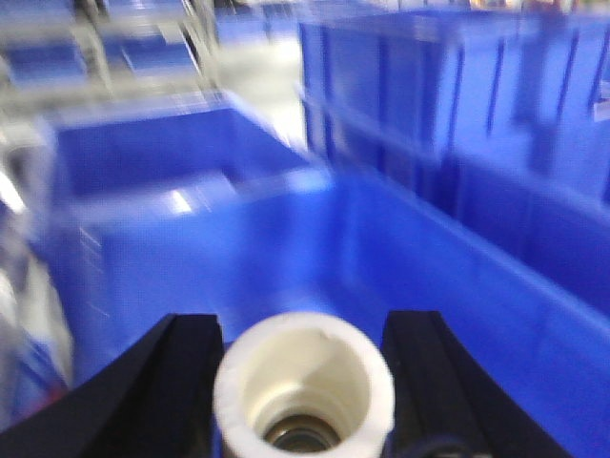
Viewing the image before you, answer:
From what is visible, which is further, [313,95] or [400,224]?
[313,95]

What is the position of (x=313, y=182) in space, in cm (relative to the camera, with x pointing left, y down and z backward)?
(-2.1, -2.9, -53.7)

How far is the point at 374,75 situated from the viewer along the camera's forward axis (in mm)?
700

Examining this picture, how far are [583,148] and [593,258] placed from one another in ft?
1.196

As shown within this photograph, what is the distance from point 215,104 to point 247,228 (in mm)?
453

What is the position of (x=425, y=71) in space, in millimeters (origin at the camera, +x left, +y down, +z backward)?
(-164, -172, -595)

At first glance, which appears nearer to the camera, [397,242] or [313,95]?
[397,242]

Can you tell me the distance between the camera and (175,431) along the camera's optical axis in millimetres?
78

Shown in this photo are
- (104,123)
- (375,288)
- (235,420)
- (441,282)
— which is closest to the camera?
(235,420)

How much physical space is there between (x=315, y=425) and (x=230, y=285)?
442 mm

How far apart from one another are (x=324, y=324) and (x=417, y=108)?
1.869 feet

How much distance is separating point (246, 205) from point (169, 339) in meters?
0.405

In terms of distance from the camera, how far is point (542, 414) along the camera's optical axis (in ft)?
1.179

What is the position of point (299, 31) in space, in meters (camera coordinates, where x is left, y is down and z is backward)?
(-0.010, -0.327, -0.875)

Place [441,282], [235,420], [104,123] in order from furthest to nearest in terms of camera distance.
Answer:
[104,123]
[441,282]
[235,420]

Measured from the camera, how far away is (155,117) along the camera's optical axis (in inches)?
33.42

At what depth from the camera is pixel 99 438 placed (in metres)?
0.067

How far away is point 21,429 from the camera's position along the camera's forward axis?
0.222 ft

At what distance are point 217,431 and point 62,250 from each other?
40.7cm

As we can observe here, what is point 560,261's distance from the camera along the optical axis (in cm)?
41.5

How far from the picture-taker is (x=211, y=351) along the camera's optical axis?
3.93 inches

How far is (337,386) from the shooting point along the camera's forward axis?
0.339 ft
